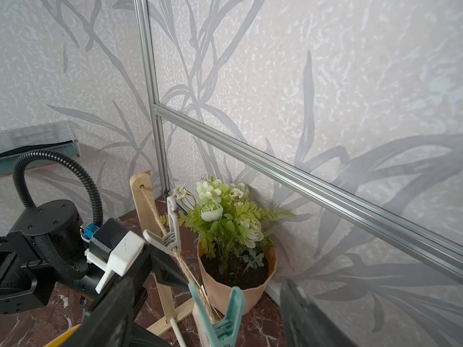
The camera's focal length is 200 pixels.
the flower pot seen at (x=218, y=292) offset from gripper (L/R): Right by 1.1 inches.
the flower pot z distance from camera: 18.0 inches.
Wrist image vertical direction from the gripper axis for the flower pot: Down.
